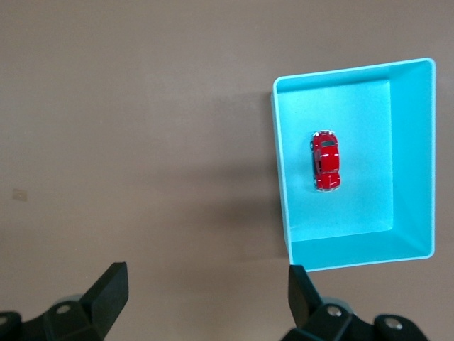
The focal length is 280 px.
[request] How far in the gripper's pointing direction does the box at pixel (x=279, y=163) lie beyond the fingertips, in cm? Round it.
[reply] 32 cm
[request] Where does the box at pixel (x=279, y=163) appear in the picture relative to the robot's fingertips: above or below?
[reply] above
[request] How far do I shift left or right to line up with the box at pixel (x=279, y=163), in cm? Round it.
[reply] right by 10 cm
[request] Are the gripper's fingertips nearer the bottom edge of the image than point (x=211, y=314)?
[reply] no
